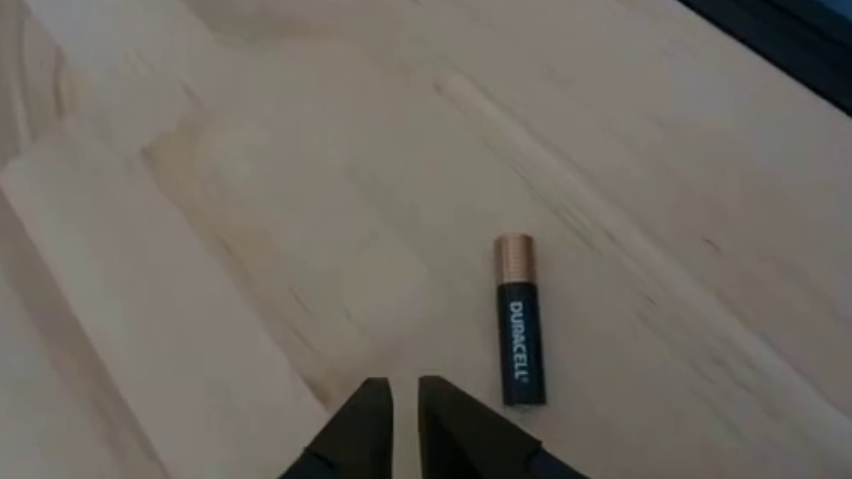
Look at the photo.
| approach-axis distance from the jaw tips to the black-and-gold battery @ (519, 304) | 3.6cm |
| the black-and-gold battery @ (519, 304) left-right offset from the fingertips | 3.4cm to the right |
